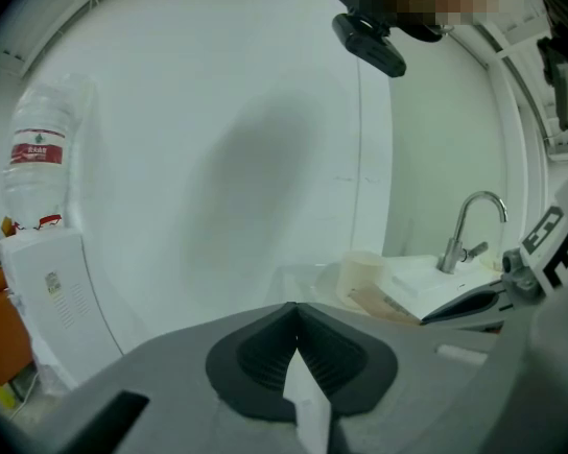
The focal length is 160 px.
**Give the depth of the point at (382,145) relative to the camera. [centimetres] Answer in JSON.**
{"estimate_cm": 32.5}

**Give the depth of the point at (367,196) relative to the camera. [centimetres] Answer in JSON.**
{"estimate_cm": 34.2}

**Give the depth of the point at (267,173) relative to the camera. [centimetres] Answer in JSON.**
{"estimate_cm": 32.9}

